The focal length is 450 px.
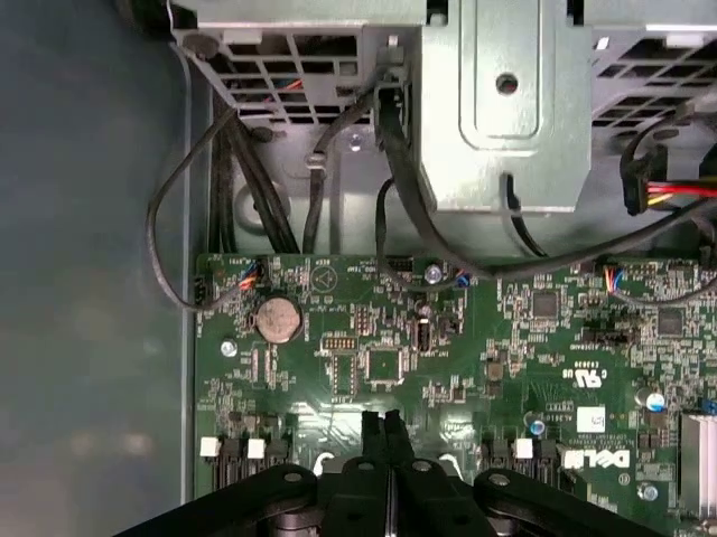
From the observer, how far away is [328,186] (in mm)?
224

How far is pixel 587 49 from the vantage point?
125 millimetres

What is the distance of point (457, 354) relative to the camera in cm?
20.9

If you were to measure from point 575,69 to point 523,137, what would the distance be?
0.024 metres

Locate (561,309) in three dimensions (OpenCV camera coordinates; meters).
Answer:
(0.097, 0.015, 0.208)

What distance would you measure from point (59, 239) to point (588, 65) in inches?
6.15

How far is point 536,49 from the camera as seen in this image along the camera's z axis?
12.5 centimetres

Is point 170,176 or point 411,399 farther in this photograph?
point 411,399

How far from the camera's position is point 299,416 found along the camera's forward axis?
8.25 inches

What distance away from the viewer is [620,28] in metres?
0.128

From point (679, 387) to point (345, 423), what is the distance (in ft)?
0.518

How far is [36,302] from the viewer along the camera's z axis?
0.113 meters

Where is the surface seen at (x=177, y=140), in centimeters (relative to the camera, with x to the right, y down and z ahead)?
(-7.8, -5.9, 19.2)

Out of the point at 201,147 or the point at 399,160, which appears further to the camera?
the point at 201,147

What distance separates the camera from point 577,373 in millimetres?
208

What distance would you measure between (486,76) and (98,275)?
132 mm

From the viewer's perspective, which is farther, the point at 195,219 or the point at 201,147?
the point at 195,219

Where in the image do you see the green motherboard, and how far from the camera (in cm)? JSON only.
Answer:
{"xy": [471, 359], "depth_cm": 20.8}
